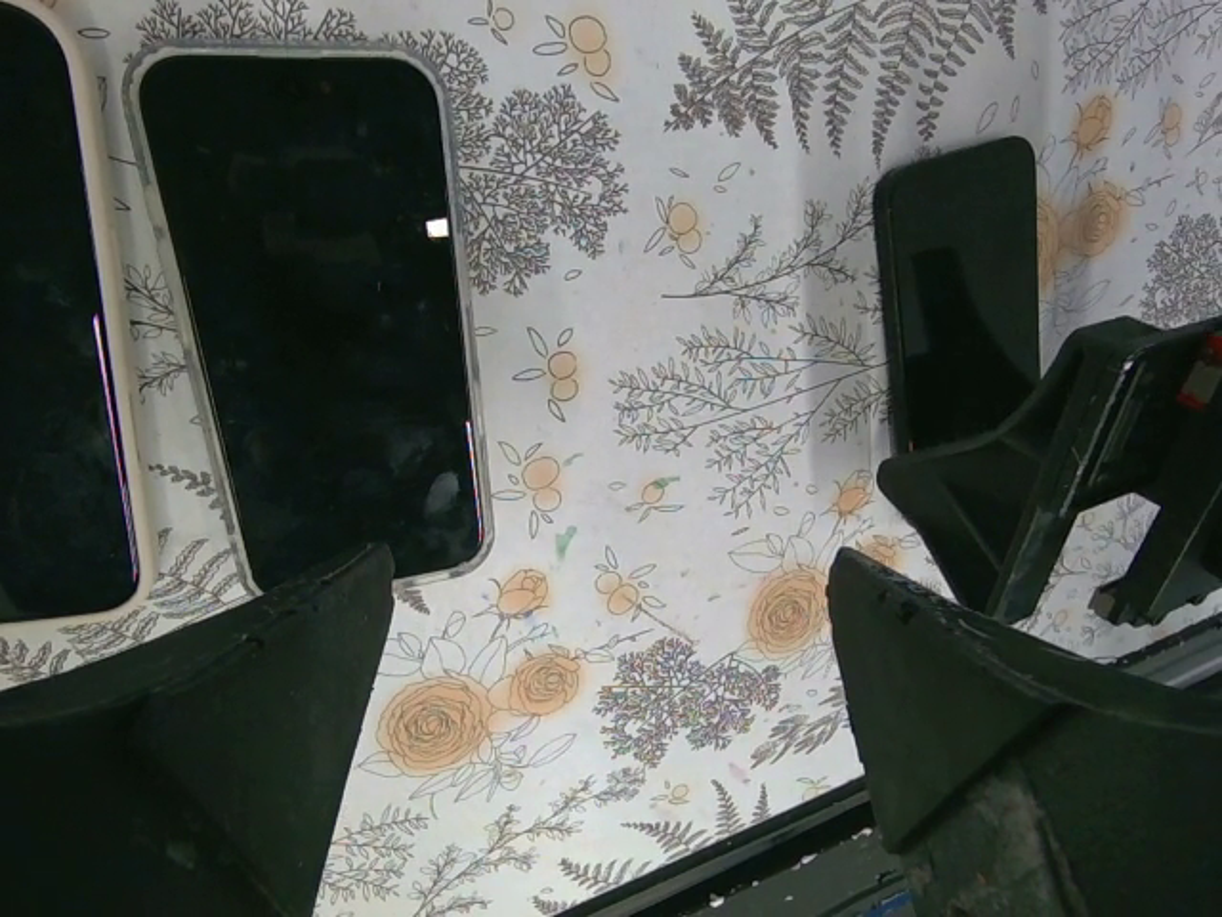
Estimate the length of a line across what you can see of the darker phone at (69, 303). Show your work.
Real size ≈ 13.4 cm
Opposite edges: (69, 71), (69, 614)
Size in pixels = 614 - 71 = 543 px
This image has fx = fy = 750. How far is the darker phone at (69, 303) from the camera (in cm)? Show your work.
Distance = focal length × real size / size in pixels = 750 × 13.4 / 543 = 18.5 cm
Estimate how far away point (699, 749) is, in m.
0.315
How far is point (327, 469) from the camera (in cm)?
21.3
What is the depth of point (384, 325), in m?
0.206
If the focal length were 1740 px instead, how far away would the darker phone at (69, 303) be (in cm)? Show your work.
Distance = focal length × real size / size in pixels = 1740 × 13.4 / 543 = 42.9 cm
